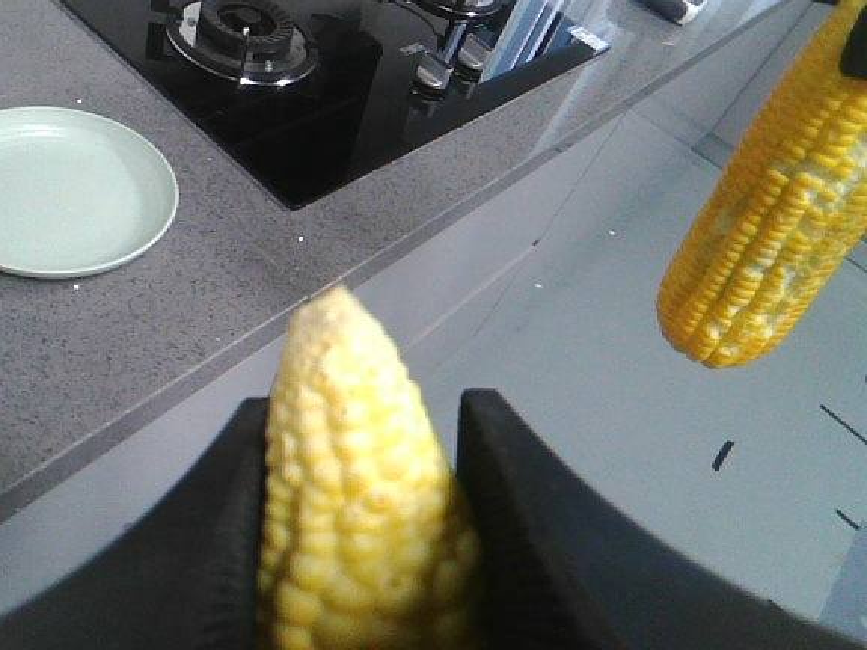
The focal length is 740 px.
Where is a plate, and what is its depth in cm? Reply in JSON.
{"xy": [38, 190], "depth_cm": 63.0}
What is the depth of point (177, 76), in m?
0.800
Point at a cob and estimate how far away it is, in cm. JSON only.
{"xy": [370, 545], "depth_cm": 8.2}
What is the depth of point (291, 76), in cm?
85.1
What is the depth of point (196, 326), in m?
0.592
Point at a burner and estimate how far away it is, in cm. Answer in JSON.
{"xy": [238, 35], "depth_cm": 83.0}
